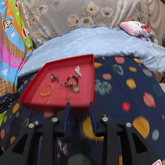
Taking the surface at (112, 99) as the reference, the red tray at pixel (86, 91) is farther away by 3.8 centimeters.
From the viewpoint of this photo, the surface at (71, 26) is 87.7 centimeters away.
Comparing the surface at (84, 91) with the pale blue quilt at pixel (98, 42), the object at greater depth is the pale blue quilt at pixel (98, 42).
